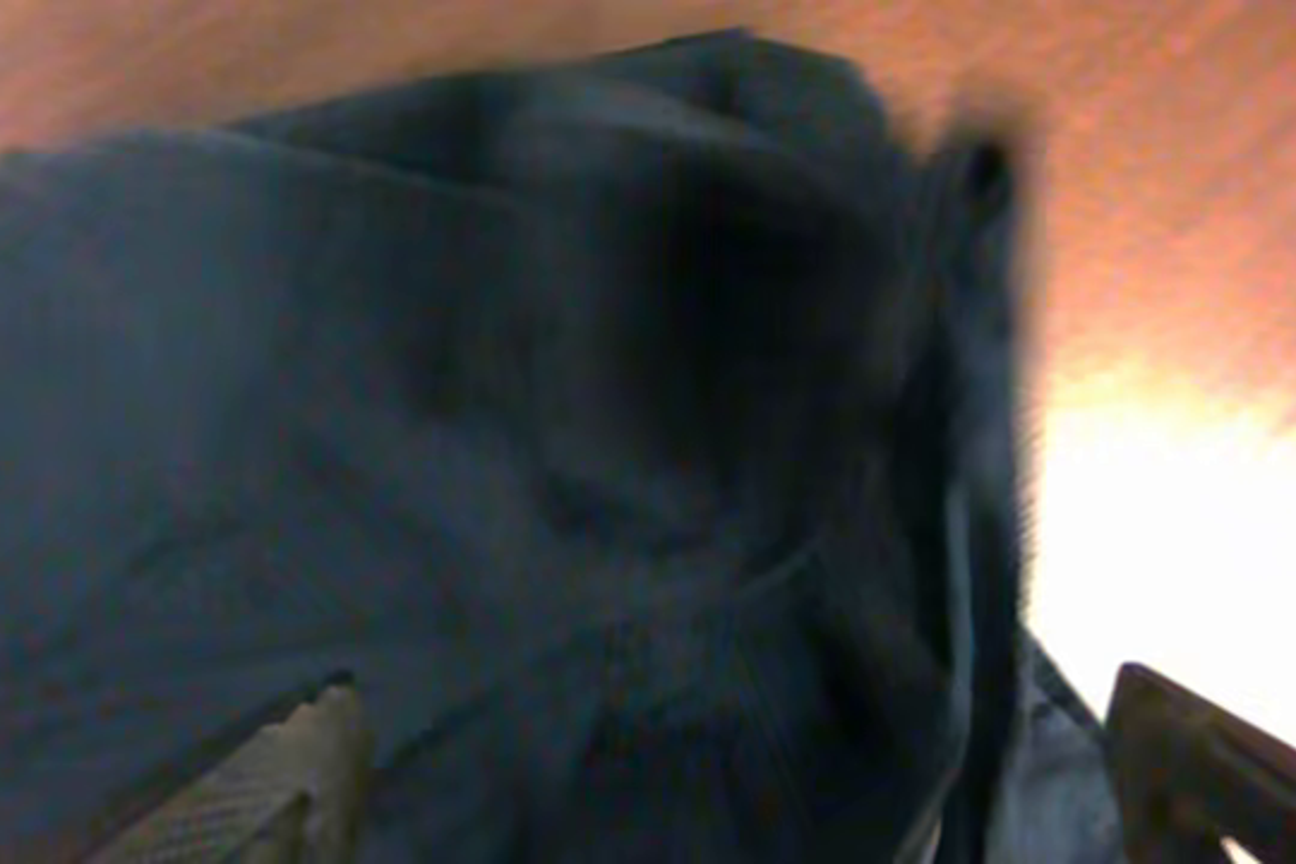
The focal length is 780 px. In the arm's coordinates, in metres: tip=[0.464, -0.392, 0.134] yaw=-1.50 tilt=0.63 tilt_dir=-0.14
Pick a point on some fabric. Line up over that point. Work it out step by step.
Fabric: at (490, 368)
Going straight down, the gripper lands at: (668, 621)
Offset right in the image ≈ -0.053 m
Offset up in the image ≈ 0.071 m
Image right, in the arm's axes = (cos(yaw), sin(yaw)) = (cos(-1.50), sin(-1.50)) = (0.071, -0.997)
Image up, in the arm's axes = (-sin(yaw), cos(yaw)) = (0.997, 0.071)
Move = offset right × image right + offset up × image up = -0.053 × (0.071, -0.997) + 0.071 × (0.997, 0.071) = (0.067, 0.058) m
New position = tip + move = (0.464, -0.392) + (0.067, 0.058) = (0.531, -0.334) m
Distance to move = √(0.067² + 0.058²) = 0.089 m
Lined up before the move (within 0.02 m)? 0.089 ≥ 0.02, so no
